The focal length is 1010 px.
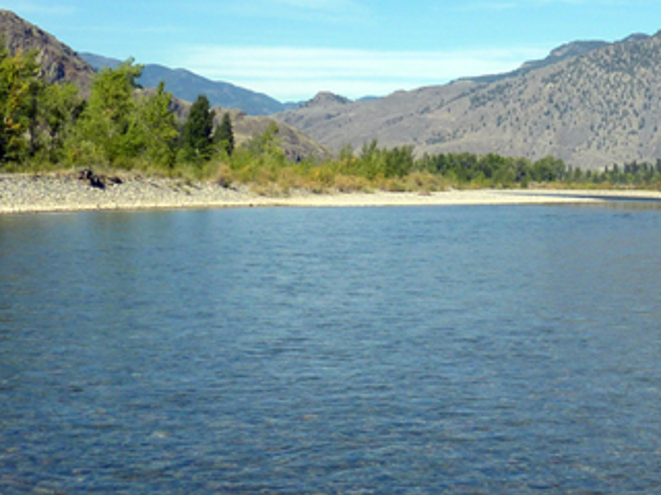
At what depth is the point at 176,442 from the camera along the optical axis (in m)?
13.1

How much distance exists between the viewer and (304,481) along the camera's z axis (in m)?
11.2

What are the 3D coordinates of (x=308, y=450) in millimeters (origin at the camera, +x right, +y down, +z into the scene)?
(-221, 2493, 12506)

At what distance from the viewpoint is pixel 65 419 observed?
47.6 feet

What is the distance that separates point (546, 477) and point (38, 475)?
5678 millimetres

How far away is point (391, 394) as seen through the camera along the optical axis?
15.5 metres

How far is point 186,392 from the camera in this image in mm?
15999

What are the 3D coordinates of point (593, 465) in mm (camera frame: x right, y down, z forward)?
(3112, 2581, 11549)

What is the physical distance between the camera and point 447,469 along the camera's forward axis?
1151cm

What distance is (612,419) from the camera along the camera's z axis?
13714 millimetres

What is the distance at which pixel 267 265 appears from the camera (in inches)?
1534

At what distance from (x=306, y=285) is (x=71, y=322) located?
9344mm

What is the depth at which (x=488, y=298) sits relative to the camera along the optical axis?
28.4 meters

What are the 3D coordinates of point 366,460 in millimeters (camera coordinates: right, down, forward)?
(460, 2529, 11967)
